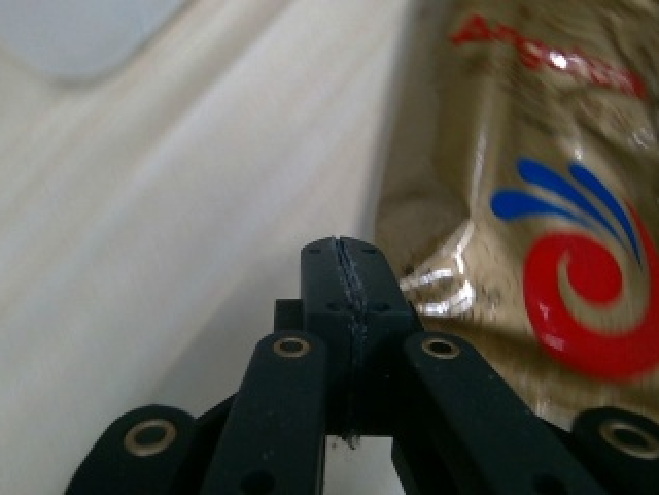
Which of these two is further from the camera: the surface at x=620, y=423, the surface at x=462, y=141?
The surface at x=462, y=141.
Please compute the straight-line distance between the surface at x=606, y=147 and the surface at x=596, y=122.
0.3 in.
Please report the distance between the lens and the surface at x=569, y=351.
5.0 in.
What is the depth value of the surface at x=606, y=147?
5.7 in.
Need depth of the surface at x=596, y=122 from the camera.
5.7 in.
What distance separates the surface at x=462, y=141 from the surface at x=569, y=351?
2.6 in.
